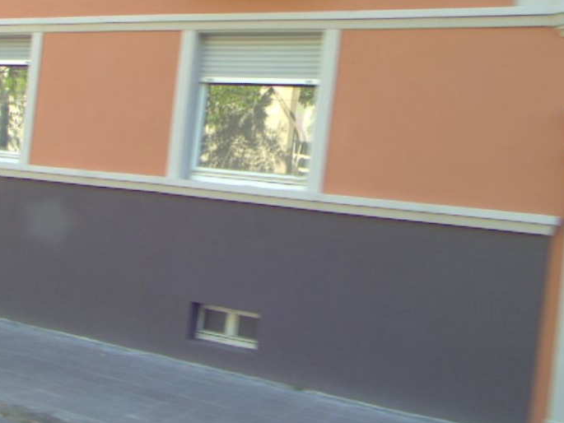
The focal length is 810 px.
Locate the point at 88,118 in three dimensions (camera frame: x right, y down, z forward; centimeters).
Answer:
(-220, -103, 904)

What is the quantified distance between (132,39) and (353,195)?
9.96 feet

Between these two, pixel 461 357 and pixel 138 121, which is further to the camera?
pixel 138 121

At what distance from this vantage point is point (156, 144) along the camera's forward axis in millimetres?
8697

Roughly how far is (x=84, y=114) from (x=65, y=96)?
1.15 feet

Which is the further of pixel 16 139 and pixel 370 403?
pixel 16 139

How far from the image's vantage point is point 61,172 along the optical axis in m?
8.99

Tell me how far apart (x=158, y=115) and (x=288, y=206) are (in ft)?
5.95

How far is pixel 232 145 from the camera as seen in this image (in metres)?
10.5

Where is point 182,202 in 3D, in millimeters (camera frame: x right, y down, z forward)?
(-1047, -90, 8460)

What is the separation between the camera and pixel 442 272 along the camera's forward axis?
295 inches

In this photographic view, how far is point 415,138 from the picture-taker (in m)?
7.69

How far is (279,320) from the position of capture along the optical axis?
800 cm

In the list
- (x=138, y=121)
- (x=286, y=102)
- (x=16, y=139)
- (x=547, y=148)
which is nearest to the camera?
(x=547, y=148)

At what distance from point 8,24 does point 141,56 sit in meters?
1.98

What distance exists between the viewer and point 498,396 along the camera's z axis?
23.8 feet

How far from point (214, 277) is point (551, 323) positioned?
309cm

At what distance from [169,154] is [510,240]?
11.4ft

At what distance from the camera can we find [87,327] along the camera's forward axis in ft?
28.9

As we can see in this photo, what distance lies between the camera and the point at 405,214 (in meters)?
7.60

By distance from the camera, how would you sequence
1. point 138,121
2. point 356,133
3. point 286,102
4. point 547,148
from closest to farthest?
1. point 547,148
2. point 356,133
3. point 138,121
4. point 286,102

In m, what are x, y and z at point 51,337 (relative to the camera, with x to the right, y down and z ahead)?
(-2.56, 1.34, 8.74)

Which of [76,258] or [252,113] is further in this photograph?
[252,113]
